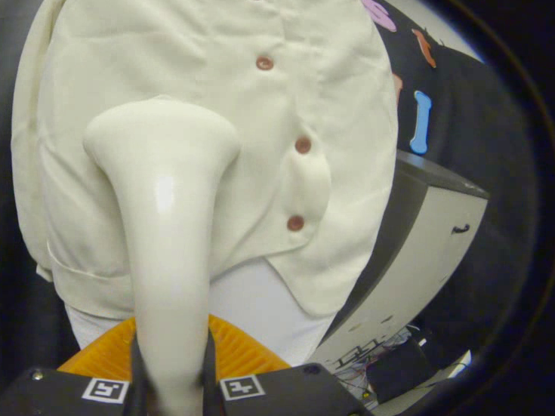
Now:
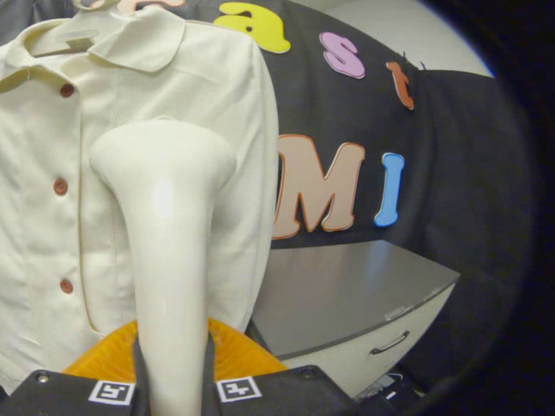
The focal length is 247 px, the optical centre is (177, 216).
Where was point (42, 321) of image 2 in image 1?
[224, 109]
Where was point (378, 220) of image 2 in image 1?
[413, 146]
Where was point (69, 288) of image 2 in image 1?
[273, 66]
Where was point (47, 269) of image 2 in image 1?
[247, 47]
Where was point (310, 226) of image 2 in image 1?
hidden
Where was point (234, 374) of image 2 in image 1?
on the gripper
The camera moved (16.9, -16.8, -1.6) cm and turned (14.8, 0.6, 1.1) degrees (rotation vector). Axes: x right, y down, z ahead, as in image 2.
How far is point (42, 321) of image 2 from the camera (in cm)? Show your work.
Match in image 1: (224, 109)
Lens distortion: too large to triangulate
Depth by eye ≈ 20.3 cm
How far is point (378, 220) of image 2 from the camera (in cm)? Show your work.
Match in image 1: (413, 146)
Lens distortion: too large to triangulate
Depth by eye ≈ 64.6 cm
